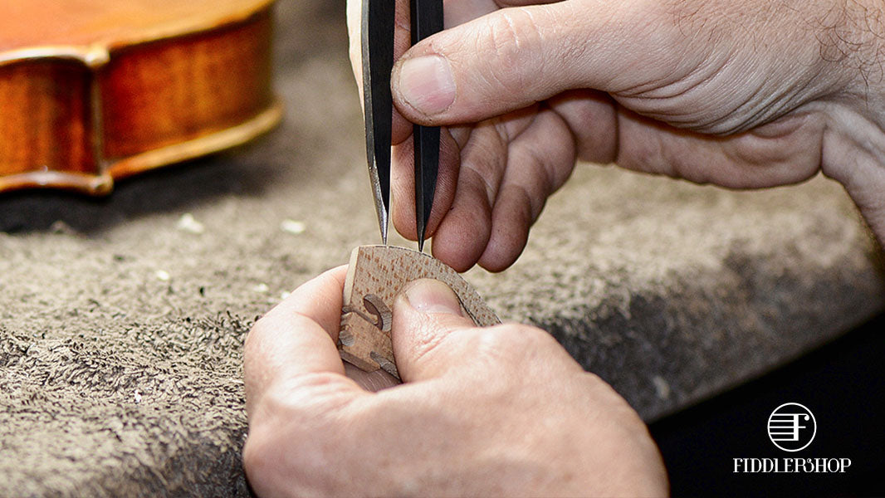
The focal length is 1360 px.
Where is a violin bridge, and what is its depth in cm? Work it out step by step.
Position in the image: (380, 296)
Opposite edges: (338, 334), (453, 270)
Apparent size = √((453 - 338)² + (334 - 270)²) = 132 px
Physical size ≈ 3.6 cm
Distance from the camera = focal length · physical size / apparent size = 1360 · 3.6 / 132 = 37.1 cm
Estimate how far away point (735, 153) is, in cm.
50.2
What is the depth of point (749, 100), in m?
0.432
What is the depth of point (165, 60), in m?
0.536
